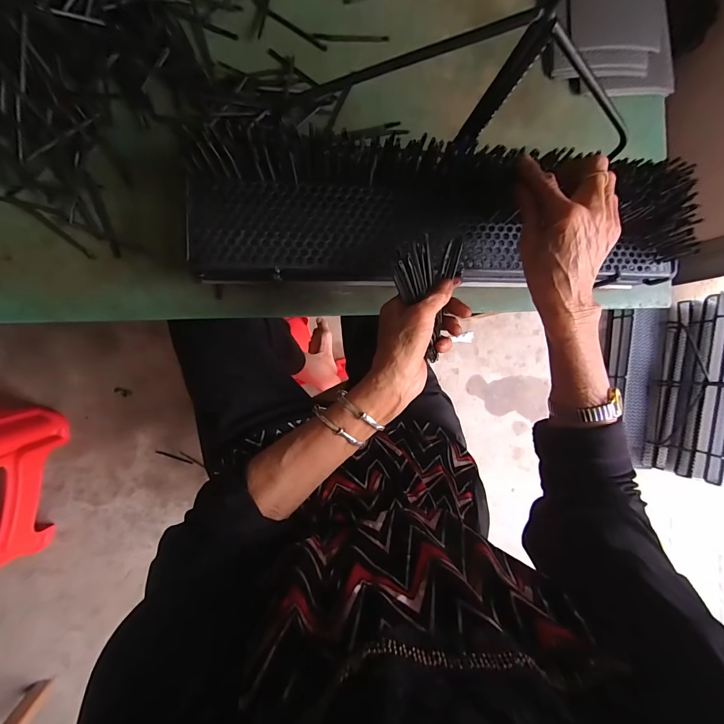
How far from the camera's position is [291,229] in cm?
37.3

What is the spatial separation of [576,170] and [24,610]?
4.768ft

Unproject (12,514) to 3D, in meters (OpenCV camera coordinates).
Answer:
(-0.807, 0.353, 0.777)

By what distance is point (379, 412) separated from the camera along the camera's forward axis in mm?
302

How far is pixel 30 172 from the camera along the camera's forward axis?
1.293ft

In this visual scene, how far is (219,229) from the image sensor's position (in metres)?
0.360

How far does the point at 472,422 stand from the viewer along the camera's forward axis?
116.7 centimetres

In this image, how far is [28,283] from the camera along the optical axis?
405mm

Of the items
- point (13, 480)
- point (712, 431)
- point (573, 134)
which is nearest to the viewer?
point (573, 134)

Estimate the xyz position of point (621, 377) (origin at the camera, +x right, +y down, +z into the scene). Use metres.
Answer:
(0.921, 0.056, 1.197)

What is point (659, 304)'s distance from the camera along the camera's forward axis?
21.11 inches

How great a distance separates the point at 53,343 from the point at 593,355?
1.216 metres

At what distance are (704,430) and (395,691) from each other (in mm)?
1430

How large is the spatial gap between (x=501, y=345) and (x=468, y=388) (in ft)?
0.597

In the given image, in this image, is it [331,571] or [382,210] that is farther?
[382,210]

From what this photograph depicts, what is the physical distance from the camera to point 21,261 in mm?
401

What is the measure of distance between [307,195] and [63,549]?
3.722ft

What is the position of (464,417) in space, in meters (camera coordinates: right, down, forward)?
(0.355, 0.193, 1.171)

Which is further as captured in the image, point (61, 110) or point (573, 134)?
point (573, 134)

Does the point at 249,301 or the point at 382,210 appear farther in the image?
the point at 249,301

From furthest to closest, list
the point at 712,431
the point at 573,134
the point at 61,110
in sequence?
1. the point at 712,431
2. the point at 573,134
3. the point at 61,110

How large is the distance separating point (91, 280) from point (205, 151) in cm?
22.4

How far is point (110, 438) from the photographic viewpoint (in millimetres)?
936
